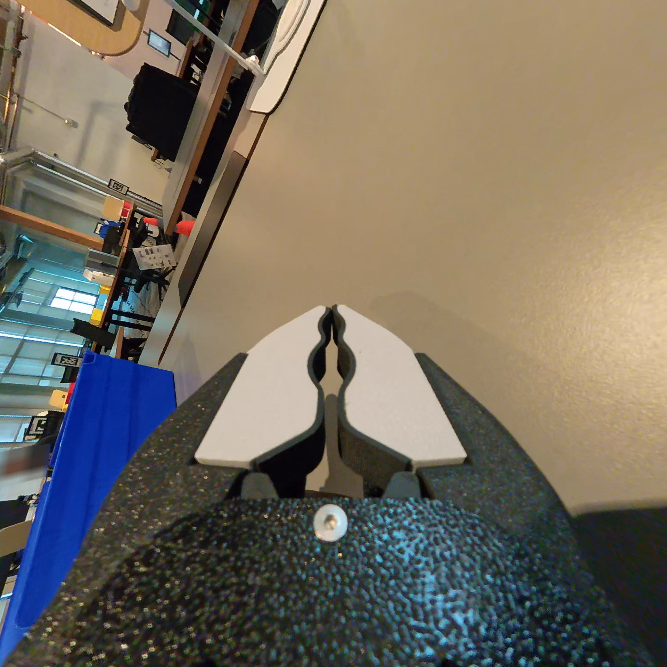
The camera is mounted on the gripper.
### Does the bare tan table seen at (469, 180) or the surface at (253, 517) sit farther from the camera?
The bare tan table seen at (469, 180)

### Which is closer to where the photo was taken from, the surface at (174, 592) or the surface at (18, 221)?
The surface at (174, 592)

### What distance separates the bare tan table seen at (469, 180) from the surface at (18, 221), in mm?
Around 7500mm

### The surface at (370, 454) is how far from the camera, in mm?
Around 68mm

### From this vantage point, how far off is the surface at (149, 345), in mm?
Around 602mm

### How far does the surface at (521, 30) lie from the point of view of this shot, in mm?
Around 123mm

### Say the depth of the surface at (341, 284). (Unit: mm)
Around 175mm

